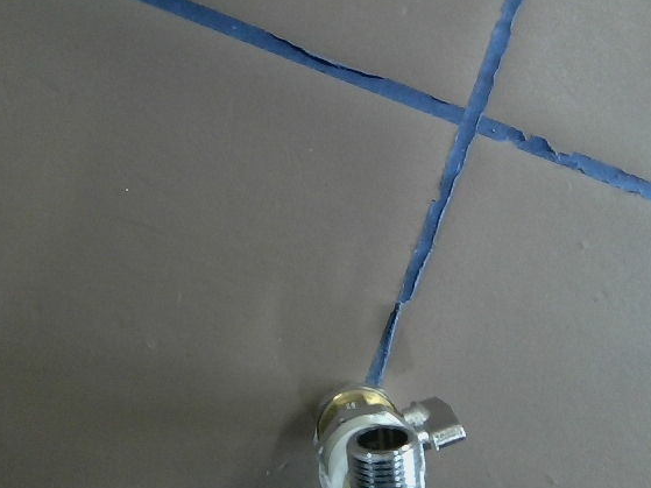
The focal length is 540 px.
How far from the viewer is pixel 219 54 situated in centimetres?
28.7

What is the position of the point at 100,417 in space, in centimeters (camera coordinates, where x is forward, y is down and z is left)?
(27.8, 8.9, 11.5)

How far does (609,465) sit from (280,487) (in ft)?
0.58

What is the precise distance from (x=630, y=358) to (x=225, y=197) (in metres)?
0.23

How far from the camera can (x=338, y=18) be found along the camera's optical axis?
28.9cm

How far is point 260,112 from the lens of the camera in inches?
11.28

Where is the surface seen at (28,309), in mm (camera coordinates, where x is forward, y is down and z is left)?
(280, 33, 152)

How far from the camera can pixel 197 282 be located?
282 mm

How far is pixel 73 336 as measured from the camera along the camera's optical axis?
11.01 inches

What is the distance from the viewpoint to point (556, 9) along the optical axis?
11.50 inches

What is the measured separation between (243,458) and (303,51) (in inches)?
8.49

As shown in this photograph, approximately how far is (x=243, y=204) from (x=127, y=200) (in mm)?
60

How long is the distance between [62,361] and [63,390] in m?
0.01

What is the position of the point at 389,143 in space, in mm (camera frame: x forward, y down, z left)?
(287, -53, -34)

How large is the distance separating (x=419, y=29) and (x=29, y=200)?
0.732 feet

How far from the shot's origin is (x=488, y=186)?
0.943ft

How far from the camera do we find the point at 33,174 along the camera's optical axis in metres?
0.28

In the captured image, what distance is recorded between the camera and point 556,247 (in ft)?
0.94
